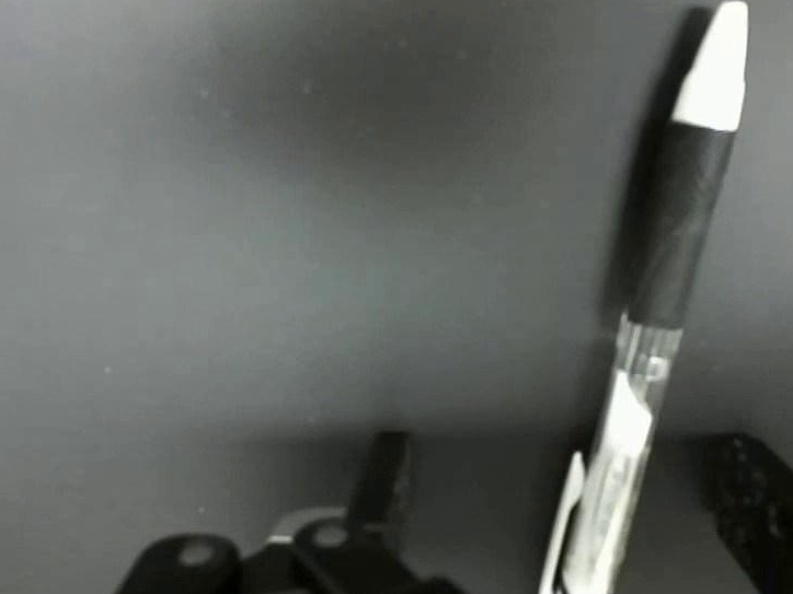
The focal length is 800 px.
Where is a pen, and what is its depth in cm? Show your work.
Pixel: (596, 510)
Edges: (621, 318), (681, 334)
Size in the image = sqrt((681 - 621)^2 + (334 - 318)^2) = 62 px
Actual size ≈ 1.1 cm
Distance = focal length * actual size / size in the image = 800 * 1.1 / 62 = 14.2 cm
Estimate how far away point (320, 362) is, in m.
0.15
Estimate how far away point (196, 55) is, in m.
0.13
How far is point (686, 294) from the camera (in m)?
0.14
